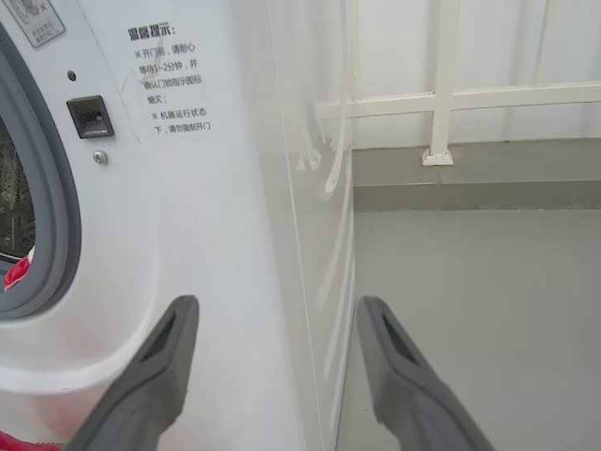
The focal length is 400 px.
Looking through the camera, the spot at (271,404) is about 10.7 inches away.
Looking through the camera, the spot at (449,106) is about 35.7 inches away.
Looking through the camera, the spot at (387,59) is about 36.1 inches away.
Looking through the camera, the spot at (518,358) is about 22.9 inches away.
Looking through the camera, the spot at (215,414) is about 11.6 inches away.
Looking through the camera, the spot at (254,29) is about 6.7 inches away.
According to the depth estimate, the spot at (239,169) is 7.1 inches from the camera.
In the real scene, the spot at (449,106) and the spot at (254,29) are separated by 32.7 inches, point to point.
